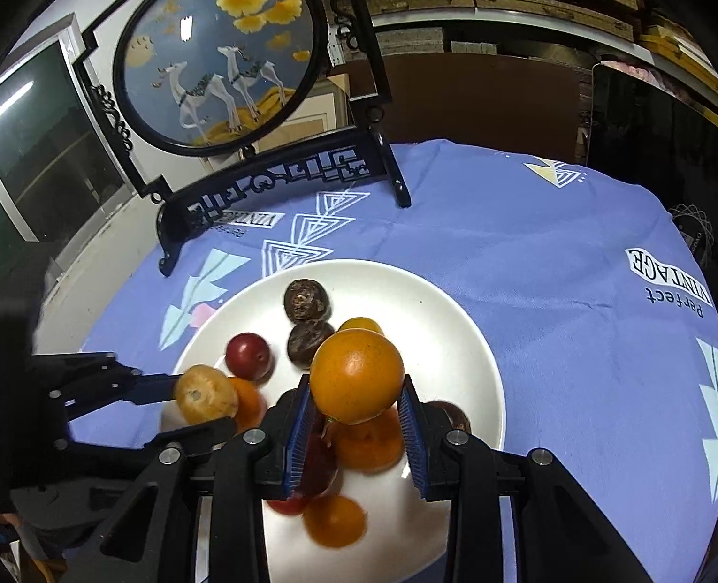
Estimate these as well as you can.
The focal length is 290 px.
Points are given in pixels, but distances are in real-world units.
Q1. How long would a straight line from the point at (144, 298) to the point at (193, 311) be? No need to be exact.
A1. approximately 0.15 metres

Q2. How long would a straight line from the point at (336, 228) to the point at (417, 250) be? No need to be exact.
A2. approximately 0.11 metres

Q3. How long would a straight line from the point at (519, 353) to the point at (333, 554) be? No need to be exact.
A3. approximately 0.19 metres

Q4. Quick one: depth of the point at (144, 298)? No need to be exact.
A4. approximately 0.36 metres

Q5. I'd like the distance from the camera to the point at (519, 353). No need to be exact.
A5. approximately 0.19 metres

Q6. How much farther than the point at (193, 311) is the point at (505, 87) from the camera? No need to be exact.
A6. approximately 0.35 metres

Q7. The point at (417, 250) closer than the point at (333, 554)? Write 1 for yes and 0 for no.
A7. 0

